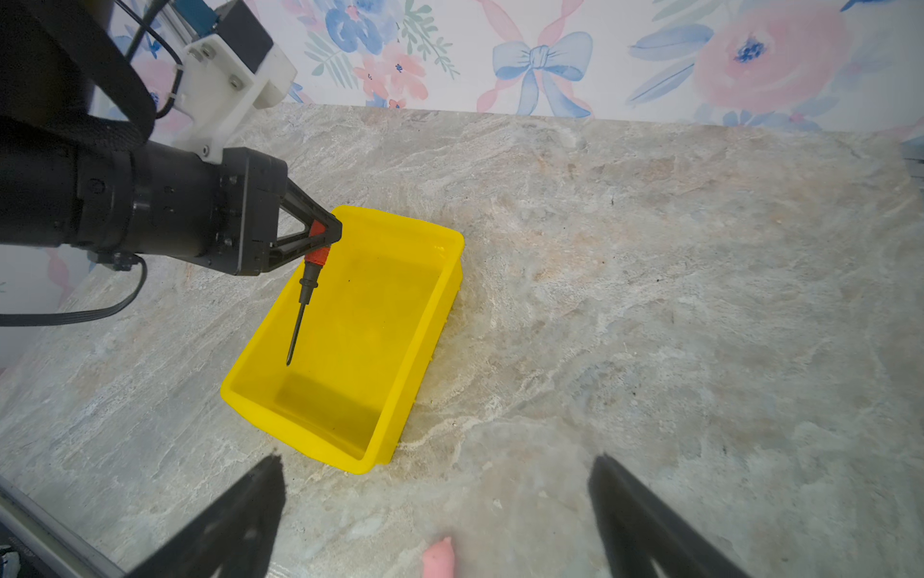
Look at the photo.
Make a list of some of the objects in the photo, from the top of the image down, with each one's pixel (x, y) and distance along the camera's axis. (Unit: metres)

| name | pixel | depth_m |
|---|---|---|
| pink object | [777, 55] | 0.394 |
| pink object | [404, 71] | 0.572 |
| pink object | [373, 77] | 0.602 |
| yellow plastic bin | [371, 327] | 0.404 |

